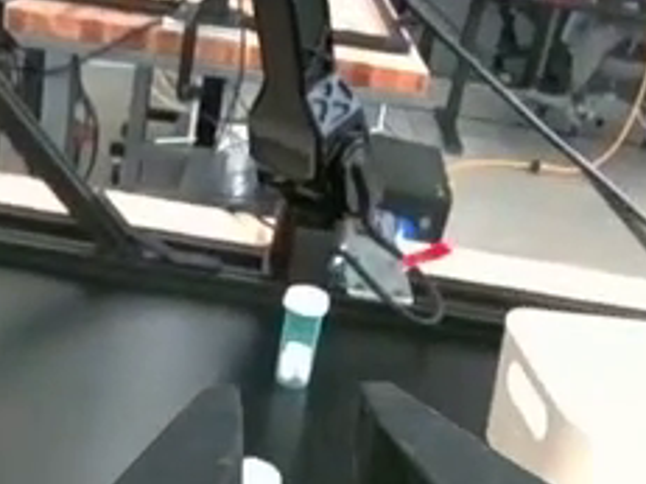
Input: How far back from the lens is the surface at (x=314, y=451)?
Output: 53.0 cm.
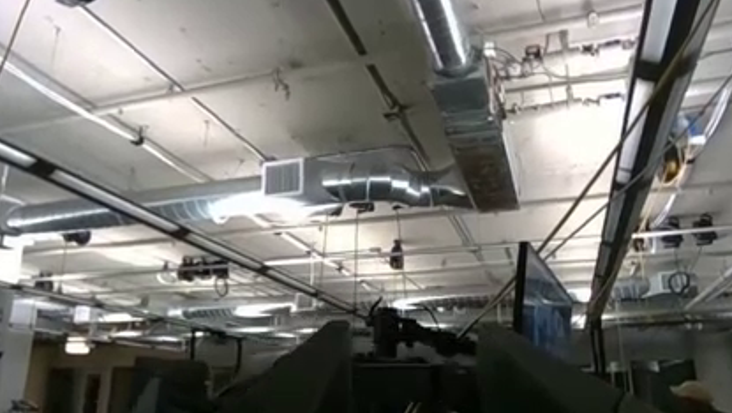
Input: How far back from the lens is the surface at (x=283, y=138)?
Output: 340.4 cm.
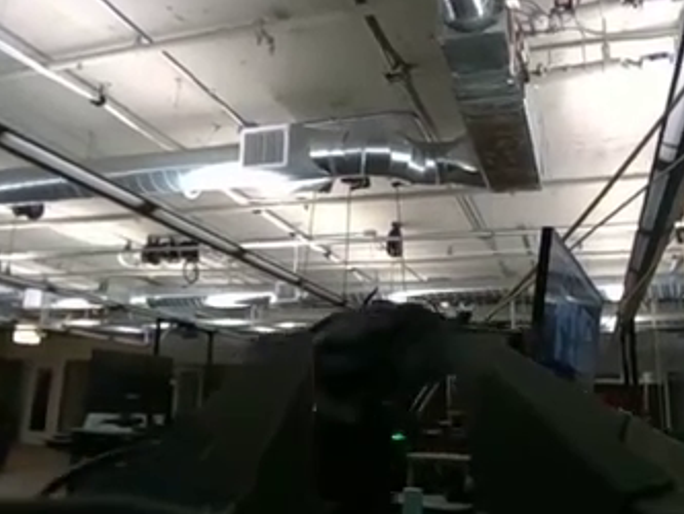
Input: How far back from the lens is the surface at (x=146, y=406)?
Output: 456.3 cm.
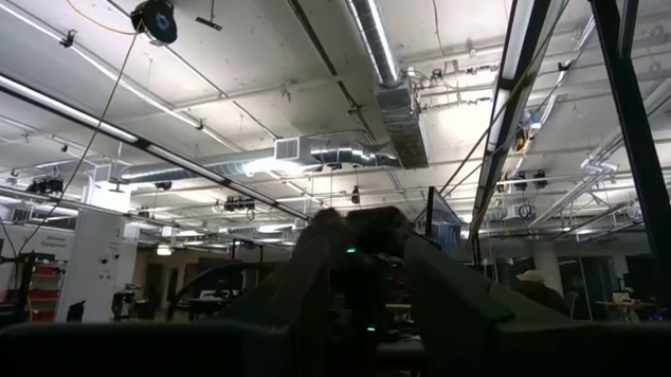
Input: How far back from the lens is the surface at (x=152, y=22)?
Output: 194.6 cm.
